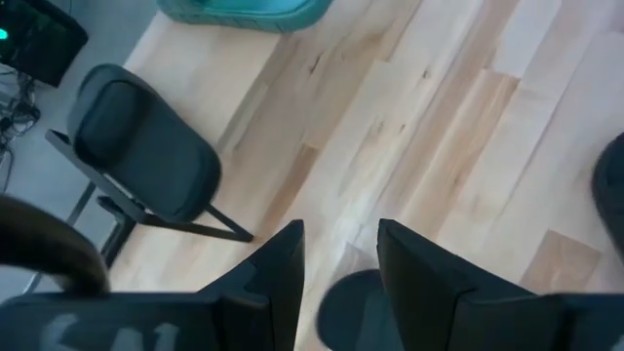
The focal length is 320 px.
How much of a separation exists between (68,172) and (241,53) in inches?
87.19

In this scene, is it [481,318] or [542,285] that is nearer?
[481,318]

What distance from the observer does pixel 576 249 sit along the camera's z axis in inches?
11.83

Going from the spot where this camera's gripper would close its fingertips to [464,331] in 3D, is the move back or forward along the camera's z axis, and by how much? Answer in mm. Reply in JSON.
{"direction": "back", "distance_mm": 52}

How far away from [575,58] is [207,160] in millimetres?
405

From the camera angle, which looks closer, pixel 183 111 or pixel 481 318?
pixel 481 318

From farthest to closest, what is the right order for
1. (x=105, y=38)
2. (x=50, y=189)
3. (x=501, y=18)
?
1. (x=105, y=38)
2. (x=50, y=189)
3. (x=501, y=18)

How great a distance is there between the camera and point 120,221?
0.50 metres

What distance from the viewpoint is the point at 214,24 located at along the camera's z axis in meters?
0.34

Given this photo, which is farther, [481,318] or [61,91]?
[61,91]

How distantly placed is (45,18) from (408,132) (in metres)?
2.72

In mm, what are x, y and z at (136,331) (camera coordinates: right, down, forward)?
(-20, 17, 35)

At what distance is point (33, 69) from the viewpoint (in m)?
2.11

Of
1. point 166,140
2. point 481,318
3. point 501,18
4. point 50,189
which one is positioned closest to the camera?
point 481,318

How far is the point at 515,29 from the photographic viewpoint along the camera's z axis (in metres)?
0.38

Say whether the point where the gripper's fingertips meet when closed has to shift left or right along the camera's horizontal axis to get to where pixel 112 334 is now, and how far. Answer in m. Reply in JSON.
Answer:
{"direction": "left", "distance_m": 0.032}

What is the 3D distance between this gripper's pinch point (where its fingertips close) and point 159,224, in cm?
21.8

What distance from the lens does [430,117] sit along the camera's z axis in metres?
0.39

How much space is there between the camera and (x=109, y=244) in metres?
0.50

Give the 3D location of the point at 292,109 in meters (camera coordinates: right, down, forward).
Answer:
(-0.031, -0.100, 0.460)

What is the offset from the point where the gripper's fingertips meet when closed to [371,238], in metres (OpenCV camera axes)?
(0.058, 0.051, 0.263)

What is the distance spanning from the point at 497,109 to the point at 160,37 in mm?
406

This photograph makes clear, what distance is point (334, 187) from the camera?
1.328 feet

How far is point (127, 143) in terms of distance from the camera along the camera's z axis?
0.30 m

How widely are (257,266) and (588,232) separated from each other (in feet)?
1.19

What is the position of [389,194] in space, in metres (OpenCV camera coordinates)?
(0.090, 0.019, 0.378)

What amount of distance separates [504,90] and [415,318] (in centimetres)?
37.3
